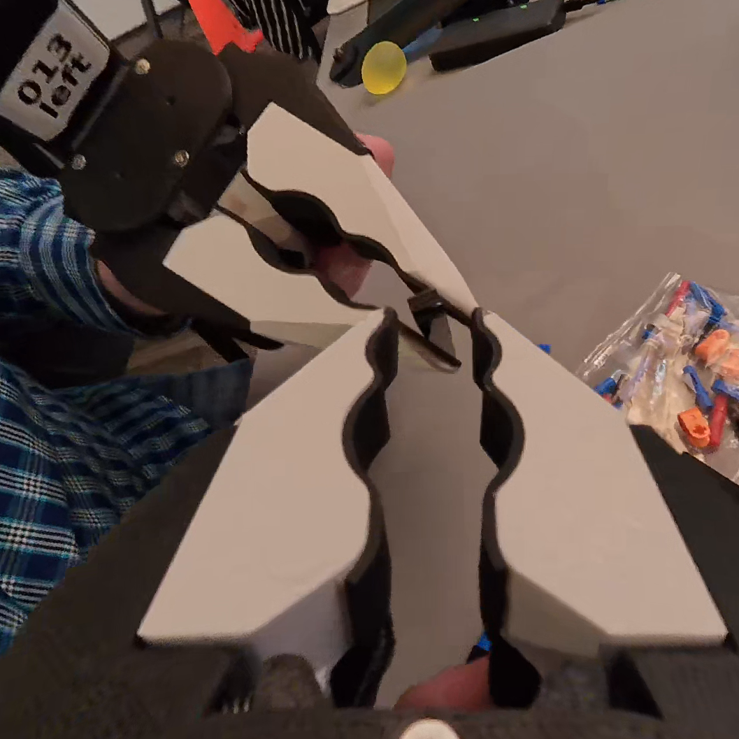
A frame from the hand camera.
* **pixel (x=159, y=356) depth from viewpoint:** 186 centimeters
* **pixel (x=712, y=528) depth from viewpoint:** 7 centimeters
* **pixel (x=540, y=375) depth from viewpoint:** 10 centimeters
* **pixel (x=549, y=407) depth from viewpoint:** 9 centimeters
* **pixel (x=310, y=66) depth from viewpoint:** 273 centimeters
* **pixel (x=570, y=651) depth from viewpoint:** 6 centimeters
